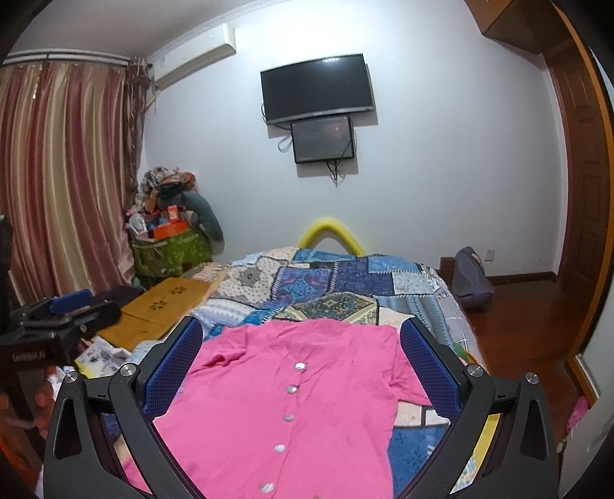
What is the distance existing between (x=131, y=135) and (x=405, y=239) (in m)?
2.510

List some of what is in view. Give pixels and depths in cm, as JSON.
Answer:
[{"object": "grey bag", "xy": [470, 276], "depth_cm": 120.7}, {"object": "green basket", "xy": [169, 253], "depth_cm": 152.3}, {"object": "TV", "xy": [317, 86], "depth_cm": 126.5}]

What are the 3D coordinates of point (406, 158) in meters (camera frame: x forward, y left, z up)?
(1.349, -0.699, 0.631)

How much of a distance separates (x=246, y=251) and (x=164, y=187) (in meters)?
0.861

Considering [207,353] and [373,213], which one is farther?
[373,213]

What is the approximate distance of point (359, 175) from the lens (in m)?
1.473

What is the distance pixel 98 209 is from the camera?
4.307 ft

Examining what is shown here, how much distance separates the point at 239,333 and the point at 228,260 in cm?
159.2

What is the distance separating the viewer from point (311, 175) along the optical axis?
156.1cm

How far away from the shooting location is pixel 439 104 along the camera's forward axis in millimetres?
1142

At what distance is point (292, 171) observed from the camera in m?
1.583

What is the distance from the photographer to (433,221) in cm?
143.8

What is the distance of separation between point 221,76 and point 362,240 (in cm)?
172.6

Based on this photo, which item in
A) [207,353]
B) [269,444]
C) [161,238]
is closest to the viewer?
[269,444]

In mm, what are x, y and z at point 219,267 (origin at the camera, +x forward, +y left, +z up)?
(1236, 437, -68)

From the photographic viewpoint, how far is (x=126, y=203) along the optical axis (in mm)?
1668

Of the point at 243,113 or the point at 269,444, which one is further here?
the point at 243,113

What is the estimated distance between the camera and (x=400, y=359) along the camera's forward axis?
14.27 inches
